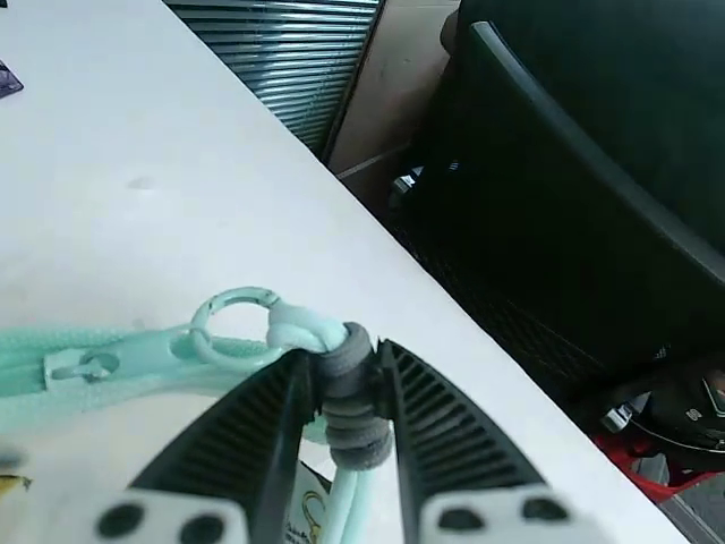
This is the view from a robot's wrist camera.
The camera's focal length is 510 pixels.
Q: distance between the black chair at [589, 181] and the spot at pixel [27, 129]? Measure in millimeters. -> That's roughly 556 mm.
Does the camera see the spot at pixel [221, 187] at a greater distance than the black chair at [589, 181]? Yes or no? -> no
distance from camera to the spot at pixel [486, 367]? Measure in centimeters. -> Somewhere near 51.0 cm.
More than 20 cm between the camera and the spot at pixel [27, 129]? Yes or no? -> yes
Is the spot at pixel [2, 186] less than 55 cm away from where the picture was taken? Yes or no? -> yes
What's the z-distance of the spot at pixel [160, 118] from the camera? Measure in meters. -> Maybe 0.503 m.
